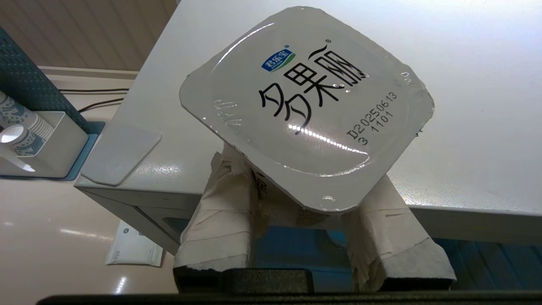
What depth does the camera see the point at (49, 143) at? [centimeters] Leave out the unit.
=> 66.0
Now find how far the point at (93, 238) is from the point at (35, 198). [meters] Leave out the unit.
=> 0.212
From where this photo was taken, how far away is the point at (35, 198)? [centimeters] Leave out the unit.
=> 66.5
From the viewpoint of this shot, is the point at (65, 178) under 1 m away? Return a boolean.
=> True
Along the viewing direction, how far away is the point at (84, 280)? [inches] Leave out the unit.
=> 21.8
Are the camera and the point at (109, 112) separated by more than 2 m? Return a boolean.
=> False
